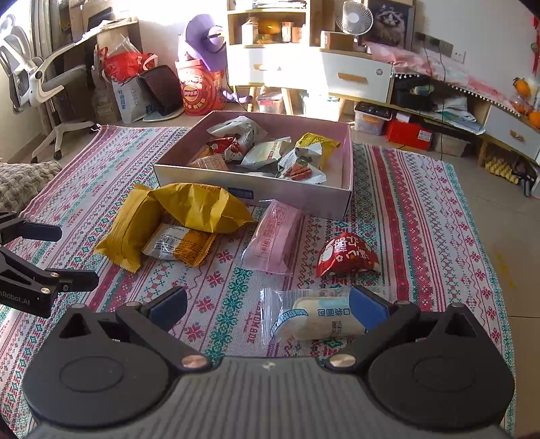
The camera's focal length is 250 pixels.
Width across the pink packet at (x=269, y=252), please. Roughly is fine.
Side to side, the width of the pink packet at (x=269, y=252) is about 40 mm.
Camera distance of the pink packet at (x=269, y=252)? Roughly is fine.
The pink packet at (x=269, y=252) appears at a camera distance of 225 mm.
In the actual world, the pink packet at (x=269, y=252) is how far from the pink-lined cardboard box at (x=327, y=200)? Roughly is fine.
Going straight from the pink packet at (x=269, y=252) to the pink-lined cardboard box at (x=327, y=200) covers 95 mm.
